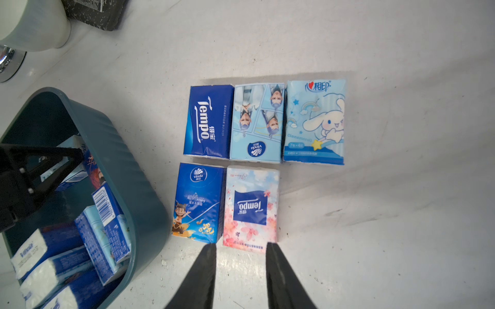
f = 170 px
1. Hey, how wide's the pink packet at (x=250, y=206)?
about 5.1 cm
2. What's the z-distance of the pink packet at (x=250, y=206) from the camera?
about 16.7 cm
